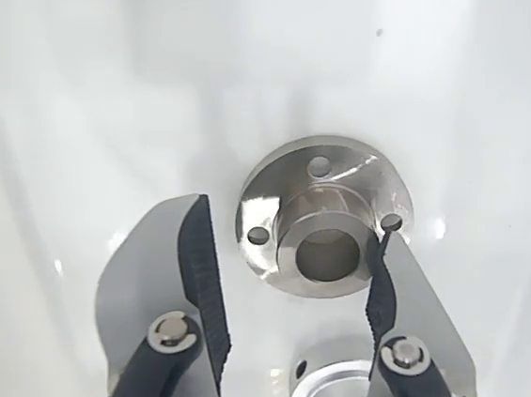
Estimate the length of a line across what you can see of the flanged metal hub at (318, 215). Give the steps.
Actual size: about 5.3 cm
Edges: (270, 283), (369, 146)
Size in the image = sqrt((369 - 270)^2 + (283 - 146)^2) = 169 px
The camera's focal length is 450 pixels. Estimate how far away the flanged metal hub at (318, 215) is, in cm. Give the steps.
Distance from the camera = focal length * actual size / size in the image = 450 * 5.3 / 169 = 14.1 cm
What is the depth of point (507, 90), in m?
0.129
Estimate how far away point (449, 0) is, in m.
0.117
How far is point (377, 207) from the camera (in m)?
0.137
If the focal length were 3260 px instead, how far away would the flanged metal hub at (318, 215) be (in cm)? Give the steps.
Distance from the camera = focal length * actual size / size in the image = 3260 * 5.3 / 169 = 102.2 cm
